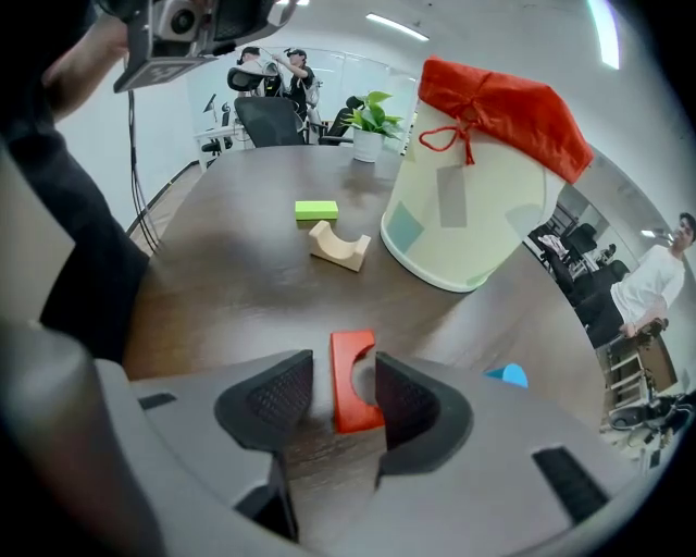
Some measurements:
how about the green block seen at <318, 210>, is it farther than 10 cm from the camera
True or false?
true

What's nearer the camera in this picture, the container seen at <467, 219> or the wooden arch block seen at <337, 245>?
container

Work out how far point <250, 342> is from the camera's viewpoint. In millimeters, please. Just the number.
115

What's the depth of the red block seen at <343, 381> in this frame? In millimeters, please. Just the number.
109

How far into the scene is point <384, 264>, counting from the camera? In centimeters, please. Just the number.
19.0

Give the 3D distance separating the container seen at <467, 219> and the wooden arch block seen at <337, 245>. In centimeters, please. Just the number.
13.2

